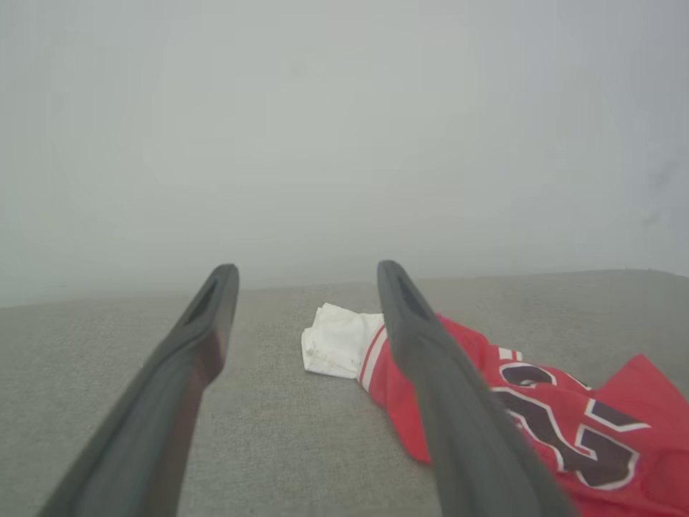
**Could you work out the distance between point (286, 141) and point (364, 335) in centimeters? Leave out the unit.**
32.2

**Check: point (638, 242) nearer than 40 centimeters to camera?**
No

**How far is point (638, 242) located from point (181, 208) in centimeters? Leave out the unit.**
90.6

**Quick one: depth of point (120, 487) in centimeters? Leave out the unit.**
4.9

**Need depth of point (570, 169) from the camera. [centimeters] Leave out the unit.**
64.2

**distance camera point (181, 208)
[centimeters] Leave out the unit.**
51.3

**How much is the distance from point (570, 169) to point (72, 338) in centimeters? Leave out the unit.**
77.9

